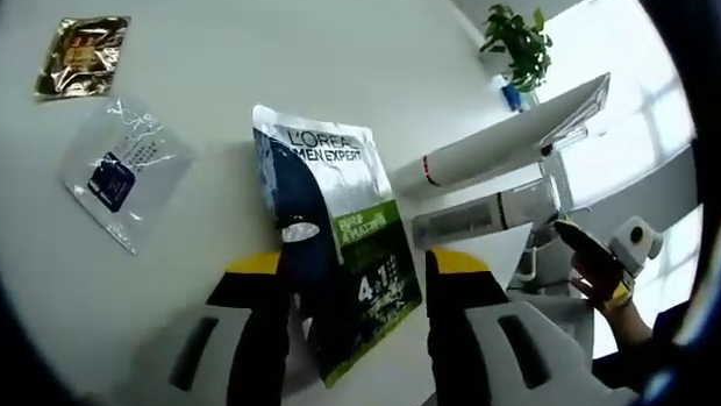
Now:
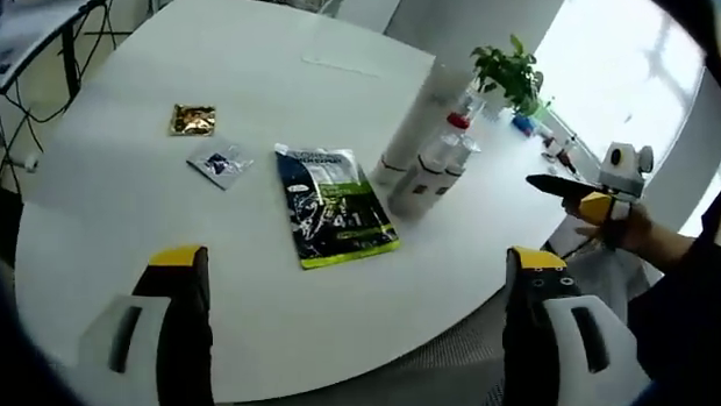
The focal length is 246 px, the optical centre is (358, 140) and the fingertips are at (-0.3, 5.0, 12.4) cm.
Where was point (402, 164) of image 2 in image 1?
[450, 181]
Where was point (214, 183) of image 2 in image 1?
[110, 235]
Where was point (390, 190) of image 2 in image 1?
[420, 211]
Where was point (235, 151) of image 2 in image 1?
[148, 140]
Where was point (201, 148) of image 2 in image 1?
[84, 137]
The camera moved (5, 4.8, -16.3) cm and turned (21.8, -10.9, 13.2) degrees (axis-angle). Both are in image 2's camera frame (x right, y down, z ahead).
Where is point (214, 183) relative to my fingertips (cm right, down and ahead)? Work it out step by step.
In image 1: (110, 235)
Lens distortion: too large to triangulate
Depth by eye: about 22.8 cm
Right of the camera: about -15.3 cm
Down from the camera: about 4.6 cm
From the fingertips = (right, down, depth) - fingertips = (-15.3, 4.6, 22.8) - (-0.3, 5.0, 12.4) = (-15.0, -0.4, 10.4) cm
Would closing now pinch that exact spot? no
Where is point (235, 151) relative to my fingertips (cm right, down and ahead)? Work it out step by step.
In image 1: (148, 140)
Lens distortion: large, but it has little effect on this depth
Corrected for the turn = (148, 140) rotated by (-21.8, 10.9, -13.2) degrees = (217, 275)
Parallax in y = 275 - 151 = 124 px
Pixels from centre = 275 - 140 = 135 px
Depth = (focal length * move down - pixels from centre * move ahead) / parallax = (246 * 4.8 - 135 * (-16.3)) / 124 = (1180.8 - (-2200.5)) / 124 = 3381.3 / 124 = 27.3 cm
Right of the camera: about -14.9 cm
Down from the camera: about 1.3 cm
From the fingertips = (right, down, depth) - fingertips = (-14.9, 1.3, 27.3) - (-0.3, 5.0, 12.4) = (-14.6, -3.7, 14.9) cm
Would closing now pinch that exact spot? no
